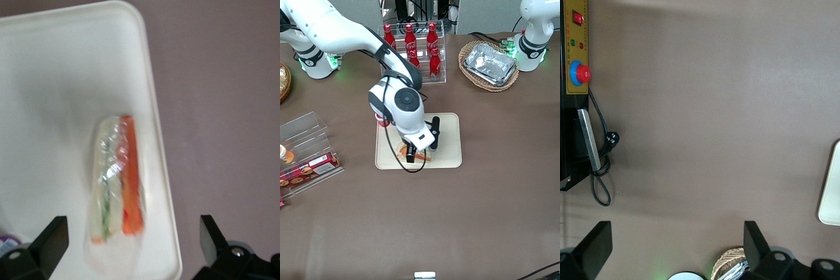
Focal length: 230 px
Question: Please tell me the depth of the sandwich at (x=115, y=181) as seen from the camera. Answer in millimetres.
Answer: 286 mm

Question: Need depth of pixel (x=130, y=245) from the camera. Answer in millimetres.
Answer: 308 mm

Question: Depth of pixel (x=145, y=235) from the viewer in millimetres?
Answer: 307 mm

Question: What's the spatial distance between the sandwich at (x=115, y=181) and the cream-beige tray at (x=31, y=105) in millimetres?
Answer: 142 mm

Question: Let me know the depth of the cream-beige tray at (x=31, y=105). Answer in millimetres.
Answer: 284 mm

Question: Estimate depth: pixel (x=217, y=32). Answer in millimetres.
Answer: 274 mm

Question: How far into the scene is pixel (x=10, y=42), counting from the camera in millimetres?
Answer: 275 mm

